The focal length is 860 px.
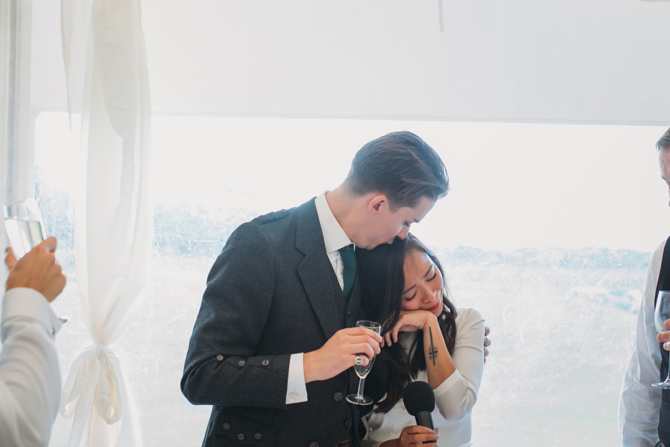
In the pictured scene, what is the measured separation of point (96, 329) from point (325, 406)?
975 millimetres

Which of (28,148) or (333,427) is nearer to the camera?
(333,427)

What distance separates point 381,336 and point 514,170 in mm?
1035

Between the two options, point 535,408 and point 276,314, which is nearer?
point 276,314

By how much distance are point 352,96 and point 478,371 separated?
1109 mm

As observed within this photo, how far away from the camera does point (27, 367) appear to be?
1.43 meters

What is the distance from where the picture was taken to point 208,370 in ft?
6.96

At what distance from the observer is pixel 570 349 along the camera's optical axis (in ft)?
10.3

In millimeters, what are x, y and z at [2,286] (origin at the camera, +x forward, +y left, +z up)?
(3079, 1196, -224)

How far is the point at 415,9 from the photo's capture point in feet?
10.0

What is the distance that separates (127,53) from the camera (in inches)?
109

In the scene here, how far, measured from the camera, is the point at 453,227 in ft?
10.2

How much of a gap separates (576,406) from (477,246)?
69 cm

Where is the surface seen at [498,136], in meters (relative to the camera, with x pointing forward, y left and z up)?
(3.08, -0.59, 0.32)

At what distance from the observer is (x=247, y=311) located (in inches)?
86.6

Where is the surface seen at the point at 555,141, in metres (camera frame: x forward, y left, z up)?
(3.09, -0.80, 0.30)

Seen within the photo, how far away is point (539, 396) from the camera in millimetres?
3155

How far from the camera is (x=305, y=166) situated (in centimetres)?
310

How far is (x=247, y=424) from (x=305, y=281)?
394mm

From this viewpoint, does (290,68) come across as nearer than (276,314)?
No
